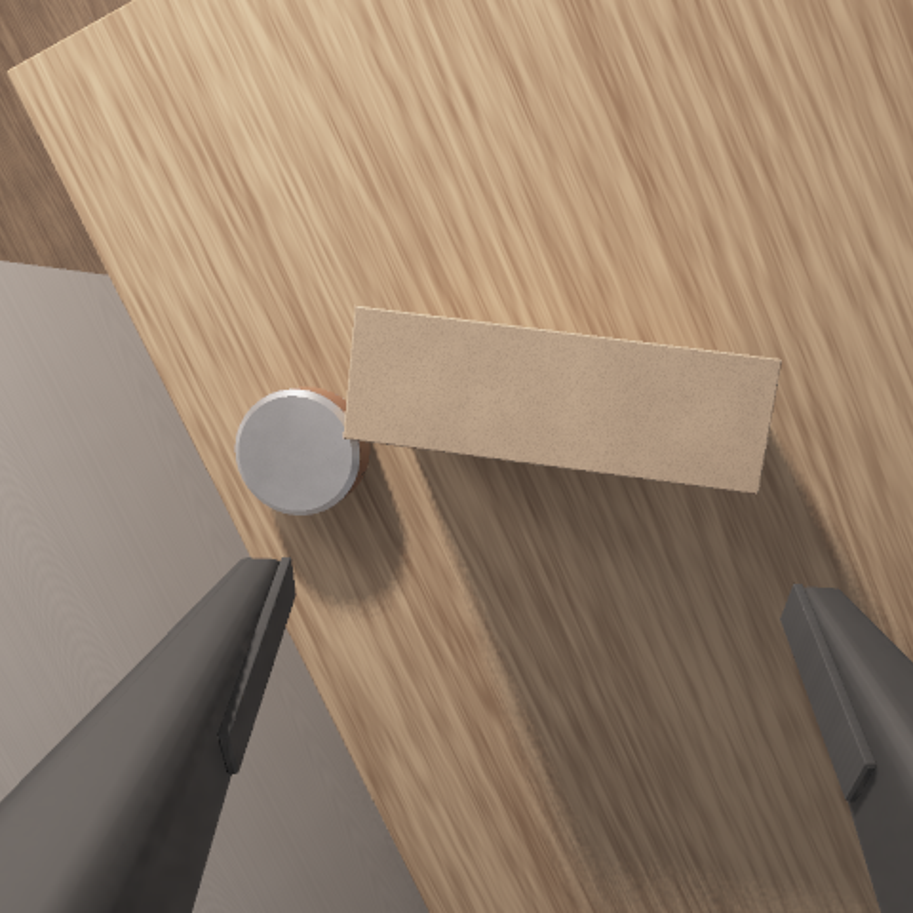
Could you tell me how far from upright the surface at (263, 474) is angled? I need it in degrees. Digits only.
90
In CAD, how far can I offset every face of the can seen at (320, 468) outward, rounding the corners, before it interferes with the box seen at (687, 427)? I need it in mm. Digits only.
24
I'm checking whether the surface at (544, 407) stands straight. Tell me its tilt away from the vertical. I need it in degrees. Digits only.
90
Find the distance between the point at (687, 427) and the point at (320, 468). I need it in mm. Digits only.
248
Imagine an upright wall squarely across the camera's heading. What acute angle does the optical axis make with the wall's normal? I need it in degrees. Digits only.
78
